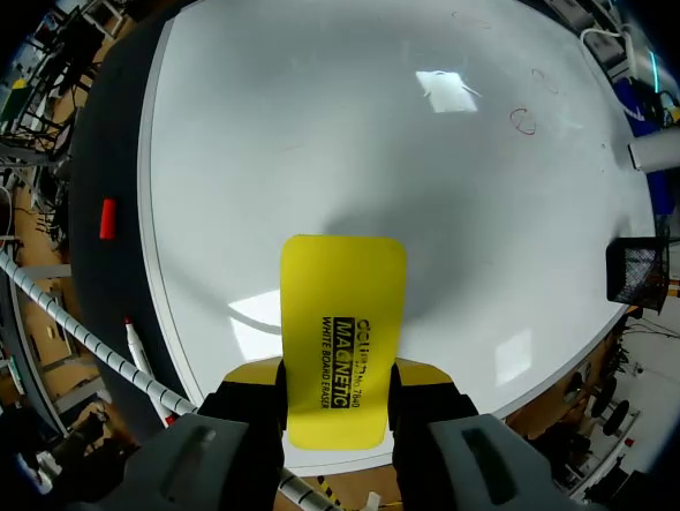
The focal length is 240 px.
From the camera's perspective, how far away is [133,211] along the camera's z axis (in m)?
0.154

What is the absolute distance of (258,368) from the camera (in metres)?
0.083

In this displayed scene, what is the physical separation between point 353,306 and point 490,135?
181 mm

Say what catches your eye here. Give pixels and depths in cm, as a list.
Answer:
- eraser (344, 285): 8.8 cm

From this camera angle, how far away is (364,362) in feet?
0.289

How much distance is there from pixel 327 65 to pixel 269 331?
8.23 inches

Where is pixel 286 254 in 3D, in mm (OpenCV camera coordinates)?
(-19, 0, 87)

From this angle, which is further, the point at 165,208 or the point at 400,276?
the point at 165,208

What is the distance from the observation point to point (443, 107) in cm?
15.4

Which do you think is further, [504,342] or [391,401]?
[504,342]

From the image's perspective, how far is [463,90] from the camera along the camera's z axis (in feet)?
0.507

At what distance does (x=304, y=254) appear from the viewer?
0.087 meters

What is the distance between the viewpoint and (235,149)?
152 millimetres

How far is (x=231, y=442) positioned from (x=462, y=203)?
18.1cm

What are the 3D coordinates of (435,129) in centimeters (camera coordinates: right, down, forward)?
(7.1, -9.4, 15.4)

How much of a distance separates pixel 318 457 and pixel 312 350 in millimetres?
156

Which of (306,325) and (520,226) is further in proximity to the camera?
(520,226)

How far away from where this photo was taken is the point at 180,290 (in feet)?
0.502
